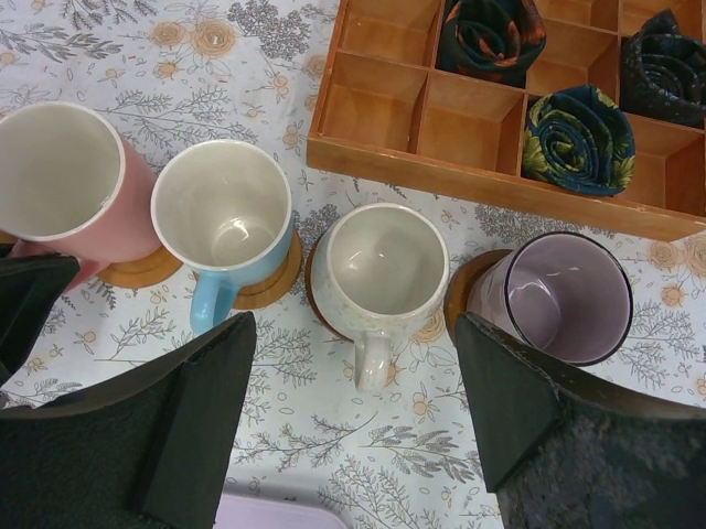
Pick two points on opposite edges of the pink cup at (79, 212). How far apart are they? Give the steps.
Physical size ≈ 11.1 cm
Endpoints: (79, 106), (79, 282)
Size in the image = 282 − 106 = 176 px
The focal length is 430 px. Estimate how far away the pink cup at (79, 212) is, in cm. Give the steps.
Distance = focal length × physical size / size in the image = 430 × 11.1 / 176 = 27.1 cm
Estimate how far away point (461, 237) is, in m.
0.382
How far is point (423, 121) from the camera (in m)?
0.354
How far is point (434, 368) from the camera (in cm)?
35.2
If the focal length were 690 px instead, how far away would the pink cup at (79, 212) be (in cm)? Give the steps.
Distance = focal length × physical size / size in the image = 690 × 11.1 / 176 = 43.5 cm
